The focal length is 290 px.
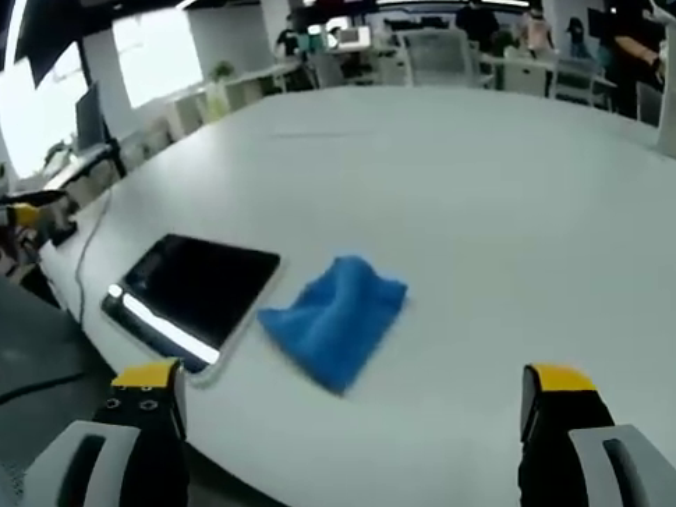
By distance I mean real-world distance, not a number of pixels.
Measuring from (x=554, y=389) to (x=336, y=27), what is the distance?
11.572ft

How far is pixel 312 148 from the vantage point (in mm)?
566

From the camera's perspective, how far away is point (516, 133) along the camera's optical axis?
515mm

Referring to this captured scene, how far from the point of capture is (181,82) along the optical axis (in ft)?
13.148

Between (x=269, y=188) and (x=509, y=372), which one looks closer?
(x=509, y=372)

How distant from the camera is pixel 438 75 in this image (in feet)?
5.091

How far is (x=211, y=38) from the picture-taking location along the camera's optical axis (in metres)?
4.127

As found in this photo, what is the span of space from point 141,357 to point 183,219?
25.6cm

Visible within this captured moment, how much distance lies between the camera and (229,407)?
19.2 centimetres

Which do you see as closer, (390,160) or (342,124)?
(390,160)

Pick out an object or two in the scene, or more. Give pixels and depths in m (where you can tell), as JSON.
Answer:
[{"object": "white table", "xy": [506, 201], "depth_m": 0.333}, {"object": "mirror", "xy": [191, 295]}, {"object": "blue cloth", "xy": [335, 319], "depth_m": 0.216}]

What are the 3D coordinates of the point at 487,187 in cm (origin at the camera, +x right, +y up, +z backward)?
(20.7, 9.0, -36.5)

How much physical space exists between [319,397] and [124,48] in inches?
218.40

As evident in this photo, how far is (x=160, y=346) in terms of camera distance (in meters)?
0.238

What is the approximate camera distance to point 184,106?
3.800m

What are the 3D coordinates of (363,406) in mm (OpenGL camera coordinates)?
(17, -105, -183)

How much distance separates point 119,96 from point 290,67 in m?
2.823

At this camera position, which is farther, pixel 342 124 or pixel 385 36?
pixel 385 36
